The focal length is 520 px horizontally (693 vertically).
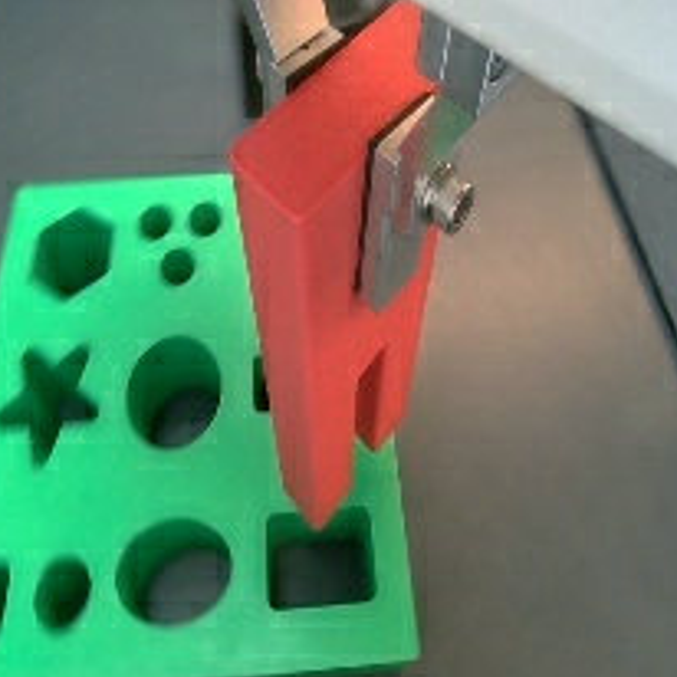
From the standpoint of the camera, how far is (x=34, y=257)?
0.308 meters

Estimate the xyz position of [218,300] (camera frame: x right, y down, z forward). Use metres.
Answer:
(-0.071, -0.017, 0.302)

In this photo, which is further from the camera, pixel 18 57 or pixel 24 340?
pixel 18 57

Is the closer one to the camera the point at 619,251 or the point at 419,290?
the point at 419,290

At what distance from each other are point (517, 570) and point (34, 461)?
10.67 inches

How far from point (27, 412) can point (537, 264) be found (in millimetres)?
346

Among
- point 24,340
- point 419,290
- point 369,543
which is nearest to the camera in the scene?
point 419,290

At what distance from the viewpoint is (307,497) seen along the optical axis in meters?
0.206

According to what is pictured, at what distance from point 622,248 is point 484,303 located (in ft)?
0.386

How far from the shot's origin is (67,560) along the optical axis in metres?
0.245

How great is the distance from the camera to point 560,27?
0.067 meters

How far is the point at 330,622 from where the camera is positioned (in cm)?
24.0

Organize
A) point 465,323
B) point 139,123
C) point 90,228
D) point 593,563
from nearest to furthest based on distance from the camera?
point 593,563 < point 90,228 < point 465,323 < point 139,123

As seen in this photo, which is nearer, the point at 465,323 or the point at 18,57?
the point at 465,323

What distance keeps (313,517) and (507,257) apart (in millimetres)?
241

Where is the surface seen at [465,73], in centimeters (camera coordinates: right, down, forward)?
(2.5, -3.9, 10.2)

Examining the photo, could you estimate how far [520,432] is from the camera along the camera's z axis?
0.334 meters

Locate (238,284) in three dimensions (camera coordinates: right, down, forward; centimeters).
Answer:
(-6.0, -2.4, 30.7)

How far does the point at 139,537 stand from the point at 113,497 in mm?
21

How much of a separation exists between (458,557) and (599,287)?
7.42 inches

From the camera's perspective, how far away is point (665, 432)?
340 millimetres

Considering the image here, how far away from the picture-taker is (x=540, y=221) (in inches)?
15.79

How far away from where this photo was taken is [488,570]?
0.984 ft
